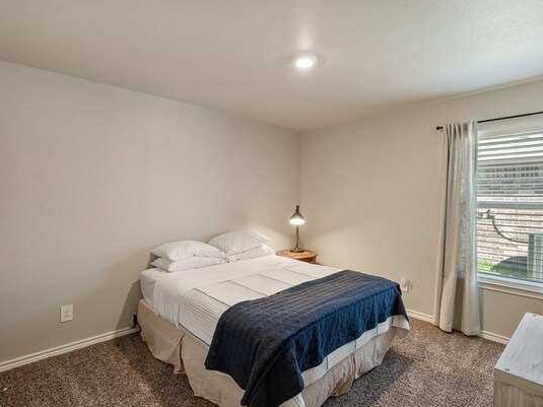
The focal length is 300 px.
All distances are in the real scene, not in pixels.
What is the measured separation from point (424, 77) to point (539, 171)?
132 centimetres

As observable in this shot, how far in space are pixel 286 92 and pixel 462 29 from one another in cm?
155

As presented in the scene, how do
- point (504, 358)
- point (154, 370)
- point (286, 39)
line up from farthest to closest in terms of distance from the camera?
point (154, 370) > point (286, 39) > point (504, 358)

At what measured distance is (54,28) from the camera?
1959mm

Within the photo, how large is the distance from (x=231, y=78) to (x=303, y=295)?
189cm

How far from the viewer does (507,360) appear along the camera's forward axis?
115 cm

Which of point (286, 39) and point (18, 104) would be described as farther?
point (18, 104)

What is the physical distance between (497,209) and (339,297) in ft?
6.28

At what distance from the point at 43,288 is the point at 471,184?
3.88 m

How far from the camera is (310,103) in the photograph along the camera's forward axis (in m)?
3.21

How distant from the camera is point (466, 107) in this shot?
2.86 meters

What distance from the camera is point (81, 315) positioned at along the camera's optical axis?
2.76 metres

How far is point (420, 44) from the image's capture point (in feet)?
6.40

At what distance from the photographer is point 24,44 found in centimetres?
215

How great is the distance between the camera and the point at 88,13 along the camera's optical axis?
1786mm

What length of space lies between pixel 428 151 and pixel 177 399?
3159mm

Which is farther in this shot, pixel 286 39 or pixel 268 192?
pixel 268 192

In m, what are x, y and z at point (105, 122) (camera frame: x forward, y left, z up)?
(2.85, 1.51, 0.74)

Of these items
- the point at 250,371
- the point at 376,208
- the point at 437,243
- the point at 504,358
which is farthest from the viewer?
the point at 376,208

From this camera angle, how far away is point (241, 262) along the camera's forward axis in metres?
3.18

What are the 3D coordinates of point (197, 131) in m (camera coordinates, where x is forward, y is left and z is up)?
(3.44, 0.82, 0.81)

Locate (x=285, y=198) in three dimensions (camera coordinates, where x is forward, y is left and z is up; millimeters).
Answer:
(4390, -219, 75)

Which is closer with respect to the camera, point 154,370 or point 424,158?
point 154,370
